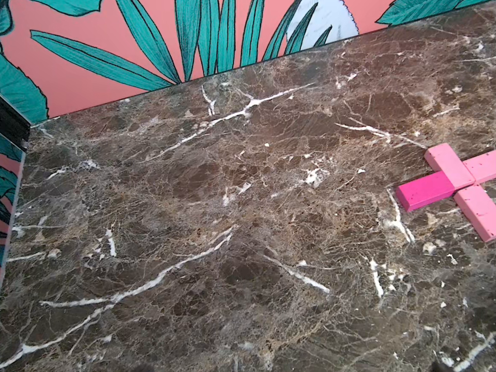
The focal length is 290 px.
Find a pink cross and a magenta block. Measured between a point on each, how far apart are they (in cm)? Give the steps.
Pink cross: at (457, 177), depth ~ 34.5 cm
Magenta block: at (431, 188), depth ~ 34.2 cm
Gap across the image ~ 3.5 cm
Depth gap = 34.5 - 34.2 = 0.3 cm
Straight-line distance = sqrt(gap across the image**2 + depth gap**2) = sqrt(3.5**2 + 0.3**2) = 3.5 cm
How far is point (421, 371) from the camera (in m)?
0.270
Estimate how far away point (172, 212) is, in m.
0.368
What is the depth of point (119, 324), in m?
0.308
